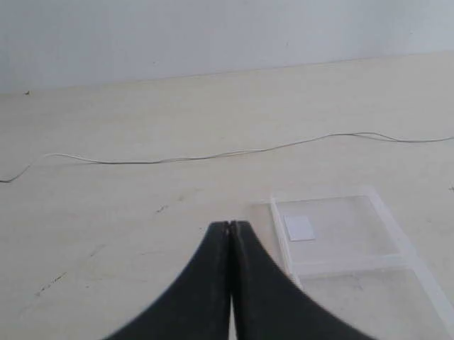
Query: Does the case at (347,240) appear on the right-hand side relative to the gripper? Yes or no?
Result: yes
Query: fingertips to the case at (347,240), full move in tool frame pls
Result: 115 mm right, 123 mm down, 184 mm forward
